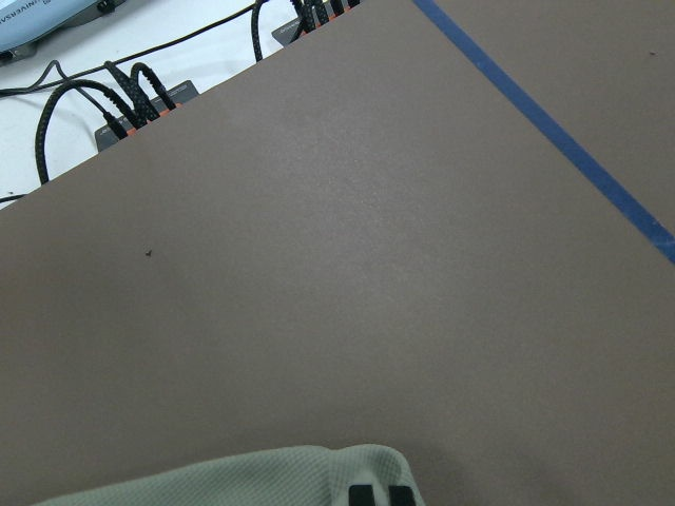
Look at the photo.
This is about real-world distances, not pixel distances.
dist point (34, 467) to point (573, 119): 0.32 metres
point (34, 467) or point (141, 24) nearer camera: Point (34, 467)
point (131, 176) range from camera: 0.28 metres
distance point (369, 314) to point (141, 24): 0.40 metres
